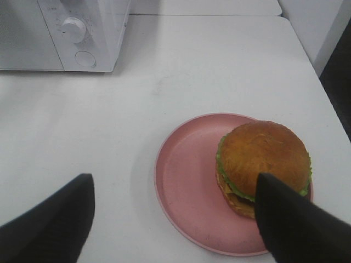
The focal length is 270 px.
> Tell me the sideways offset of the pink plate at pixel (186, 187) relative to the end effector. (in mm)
Right by 20 mm.
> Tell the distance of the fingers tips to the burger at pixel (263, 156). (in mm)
207 mm.
